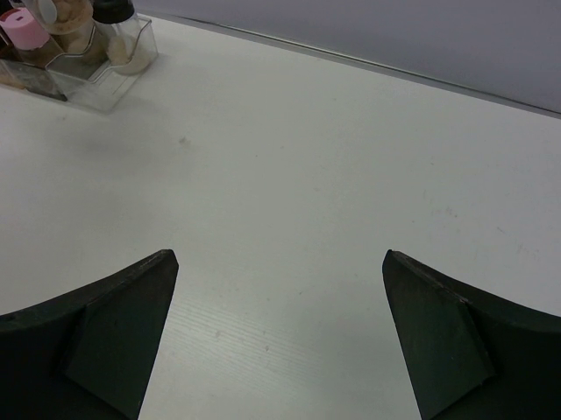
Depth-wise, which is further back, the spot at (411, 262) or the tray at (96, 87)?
The tray at (96, 87) is the more distant one.
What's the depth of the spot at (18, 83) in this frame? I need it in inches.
Looks like 21.0 in.
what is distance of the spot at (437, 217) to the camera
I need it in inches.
Roughly 17.1 in from the viewpoint.
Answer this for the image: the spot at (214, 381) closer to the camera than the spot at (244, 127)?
yes
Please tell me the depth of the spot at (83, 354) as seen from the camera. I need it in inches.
The spot at (83, 354) sits about 3.2 in away.
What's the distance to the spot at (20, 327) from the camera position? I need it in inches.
About 2.6 in from the camera.
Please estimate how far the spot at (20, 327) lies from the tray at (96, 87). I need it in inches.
Looks like 20.0 in.
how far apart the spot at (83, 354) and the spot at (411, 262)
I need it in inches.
About 4.1 in, straight-line.
